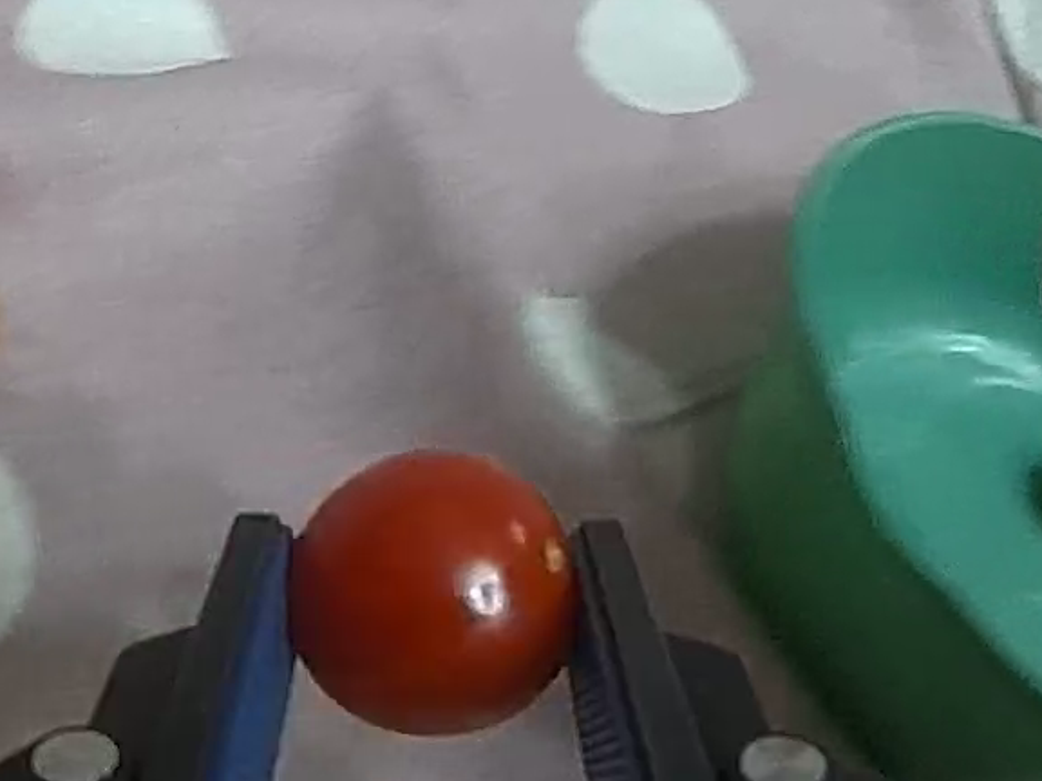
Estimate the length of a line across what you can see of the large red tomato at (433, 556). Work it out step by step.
True span ≈ 3.0 cm
Edges: (433, 452), (433, 736)
Span in the image = 736 - 452 = 284 px
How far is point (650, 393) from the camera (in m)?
0.296
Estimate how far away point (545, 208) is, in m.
0.342
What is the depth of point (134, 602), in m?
0.235
